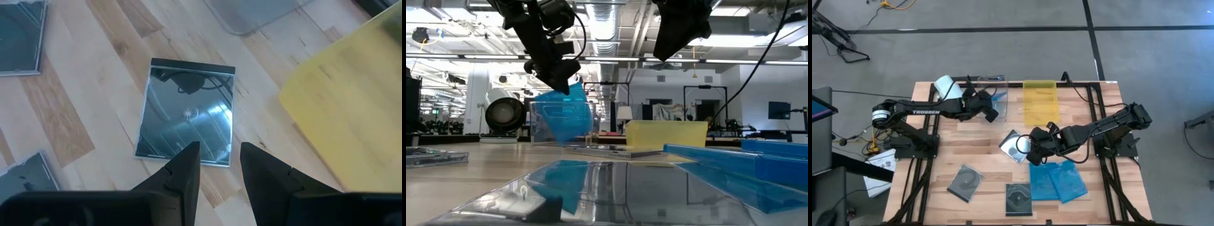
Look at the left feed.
Input: Horizontal alignment with the disc at <187, 116> requires moving which way, left or right?
A) right
B) left
Output: B
Input: Along the gripper's pointing direction, how far is the fingertip plane from the disc at <187, 116>?
A) 2.0 cm
B) 8.4 cm
C) 17.0 cm
D) 4.1 cm
Output: C
